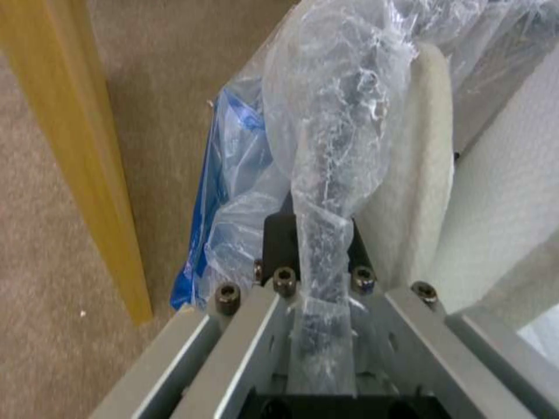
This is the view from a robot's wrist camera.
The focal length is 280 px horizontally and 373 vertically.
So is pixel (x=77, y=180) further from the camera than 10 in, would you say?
nope

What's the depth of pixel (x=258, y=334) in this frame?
0.074 m

